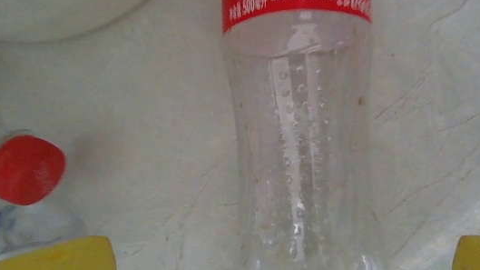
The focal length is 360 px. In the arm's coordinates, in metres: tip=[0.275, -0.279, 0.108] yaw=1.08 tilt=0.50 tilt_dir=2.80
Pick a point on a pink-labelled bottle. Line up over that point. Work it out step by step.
Pink-labelled bottle: at (298, 44)
Where the gripper would land: (296, 196)
Gap right in the picture ≈ 0.003 m
Gap up in the picture ≈ 0.064 m
Picture right, in the arm's axes = (cos(yaw), sin(yaw)) = (cos(1.08), sin(1.08)) = (0.471, 0.882)
Picture up, in the arm's axes = (-sin(yaw), cos(yaw)) = (-0.882, 0.471)
Move = gap right · picture right + gap up · picture up = 0.003 · (0.471, 0.882) + 0.064 · (-0.882, 0.471) = (-0.055, 0.033) m
Target = tip + move = (0.275, -0.279) + (-0.055, 0.033) = (0.220, -0.246) m
Distance to move = √((-0.055)² + 0.033²) = 0.064 m
Lined up to begin with (within 0.02 m)? 0.064 ≥ 0.02, so no
